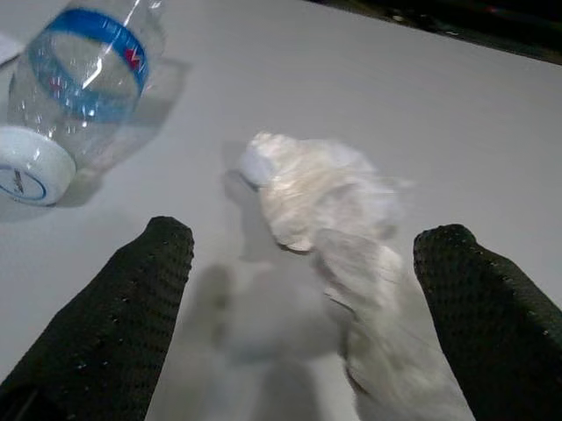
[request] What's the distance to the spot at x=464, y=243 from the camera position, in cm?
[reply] 8.4 cm.
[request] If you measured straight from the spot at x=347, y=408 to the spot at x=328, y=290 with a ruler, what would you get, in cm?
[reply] 4.8 cm.
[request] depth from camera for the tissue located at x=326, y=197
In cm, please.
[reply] 17.4 cm.
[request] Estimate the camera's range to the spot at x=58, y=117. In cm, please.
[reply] 16.8 cm.
